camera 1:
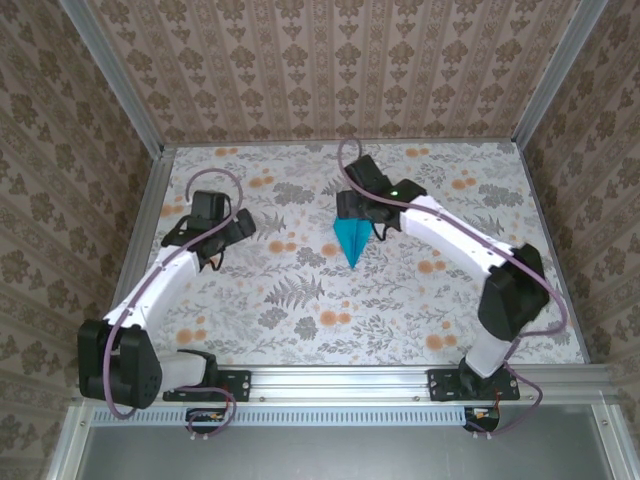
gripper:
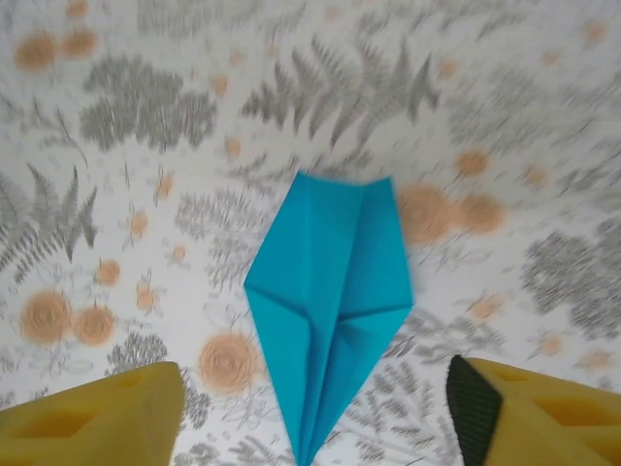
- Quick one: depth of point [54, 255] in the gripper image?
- I'd say 0.296m.
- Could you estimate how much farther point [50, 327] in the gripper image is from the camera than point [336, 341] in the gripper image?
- Just about 0.039m.
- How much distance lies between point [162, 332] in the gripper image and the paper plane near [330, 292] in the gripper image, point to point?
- 0.129m or so.
